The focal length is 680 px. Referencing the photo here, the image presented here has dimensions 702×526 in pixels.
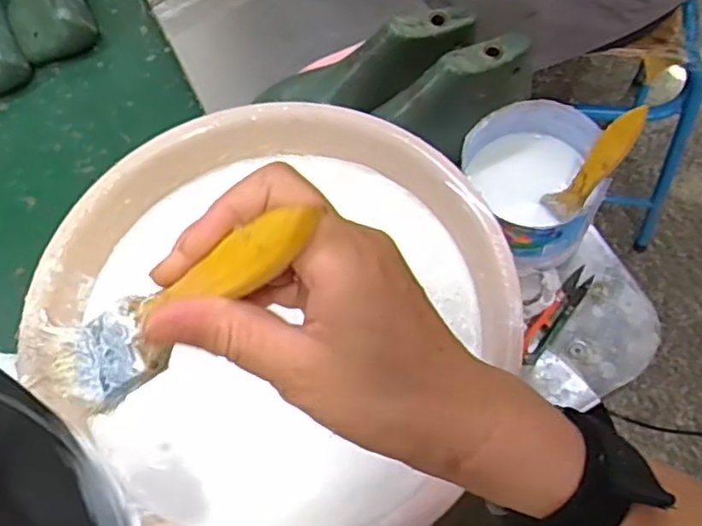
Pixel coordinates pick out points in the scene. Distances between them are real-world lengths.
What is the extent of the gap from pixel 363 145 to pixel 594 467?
295mm

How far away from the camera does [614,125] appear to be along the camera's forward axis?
44.2 centimetres

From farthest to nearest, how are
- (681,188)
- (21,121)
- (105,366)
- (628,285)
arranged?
(681,188), (21,121), (628,285), (105,366)

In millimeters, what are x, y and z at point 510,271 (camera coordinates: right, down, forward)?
(100, 5, 421)

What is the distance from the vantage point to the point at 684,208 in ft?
4.424

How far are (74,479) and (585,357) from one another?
0.375m

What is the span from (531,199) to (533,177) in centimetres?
1.7

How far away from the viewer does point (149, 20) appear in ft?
2.378

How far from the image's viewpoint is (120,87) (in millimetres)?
706

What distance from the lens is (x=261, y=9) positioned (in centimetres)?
69.3

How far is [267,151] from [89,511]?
28.6 centimetres

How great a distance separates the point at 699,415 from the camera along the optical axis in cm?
118.7

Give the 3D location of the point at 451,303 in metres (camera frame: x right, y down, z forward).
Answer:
(0.068, 0.027, 0.457)

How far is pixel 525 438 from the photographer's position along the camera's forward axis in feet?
0.809

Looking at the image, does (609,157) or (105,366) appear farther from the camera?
(609,157)

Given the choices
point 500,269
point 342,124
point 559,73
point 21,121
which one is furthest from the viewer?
point 559,73

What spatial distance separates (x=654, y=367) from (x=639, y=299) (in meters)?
0.784

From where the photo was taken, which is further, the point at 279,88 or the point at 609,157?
the point at 279,88

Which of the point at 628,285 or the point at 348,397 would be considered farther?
the point at 628,285

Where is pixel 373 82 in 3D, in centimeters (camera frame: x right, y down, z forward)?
(1.9, -15.3, 57.6)

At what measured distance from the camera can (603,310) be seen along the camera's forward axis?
0.532 metres

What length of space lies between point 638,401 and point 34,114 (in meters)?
1.054

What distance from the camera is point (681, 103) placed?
99.8 cm
